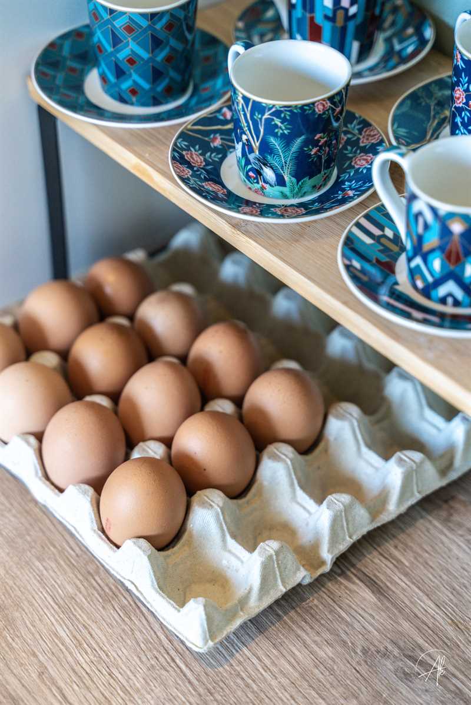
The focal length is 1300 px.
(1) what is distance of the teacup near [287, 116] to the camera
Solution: ~628 mm.
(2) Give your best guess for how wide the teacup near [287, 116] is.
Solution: ~55 mm.
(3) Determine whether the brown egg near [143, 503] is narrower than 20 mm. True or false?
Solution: False.
